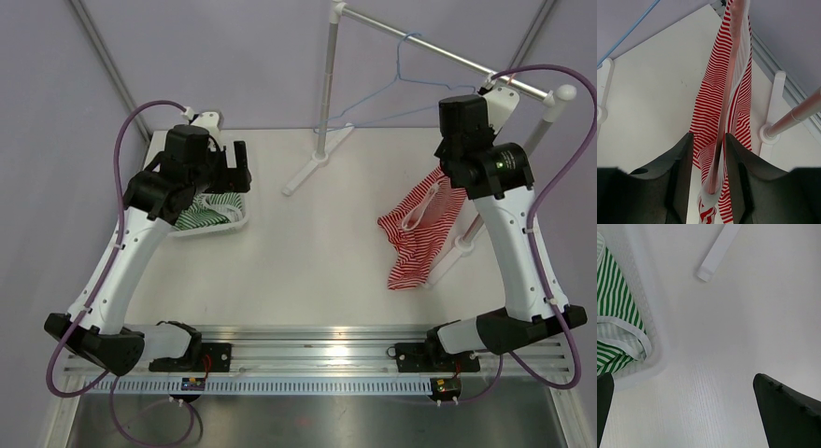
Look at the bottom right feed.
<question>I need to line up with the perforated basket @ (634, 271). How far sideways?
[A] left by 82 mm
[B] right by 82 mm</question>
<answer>[A]</answer>
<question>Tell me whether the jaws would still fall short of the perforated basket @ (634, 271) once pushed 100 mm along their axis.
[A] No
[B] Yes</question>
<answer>[B]</answer>
